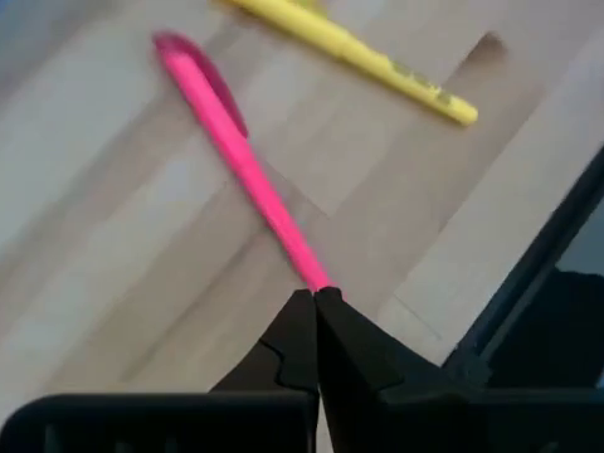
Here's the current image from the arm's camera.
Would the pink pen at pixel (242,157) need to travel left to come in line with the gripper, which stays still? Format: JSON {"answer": false}
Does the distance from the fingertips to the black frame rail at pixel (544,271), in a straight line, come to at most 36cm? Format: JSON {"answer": true}
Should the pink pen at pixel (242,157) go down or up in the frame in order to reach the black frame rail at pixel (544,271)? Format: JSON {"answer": "down"}
